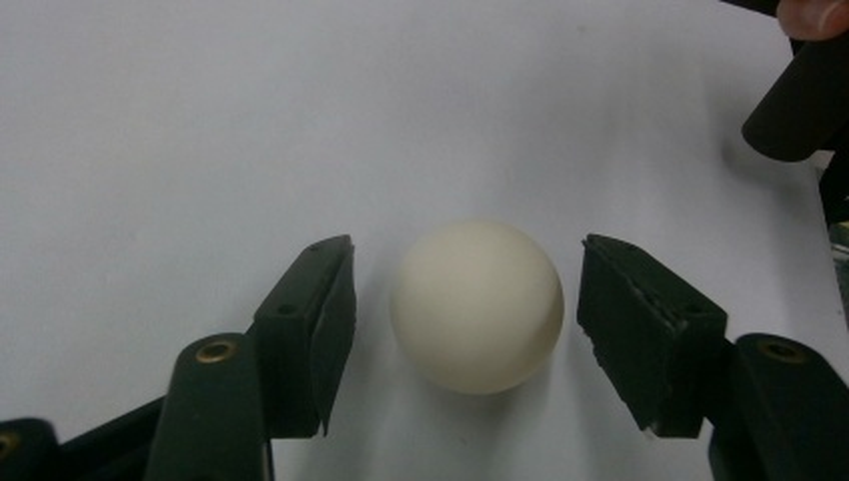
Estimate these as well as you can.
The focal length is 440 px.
I'd like the distance from the camera to the white ball.

About 8.7cm from the camera.

8.5cm wide hole, the white ball pass or not
(Y/N)

Y

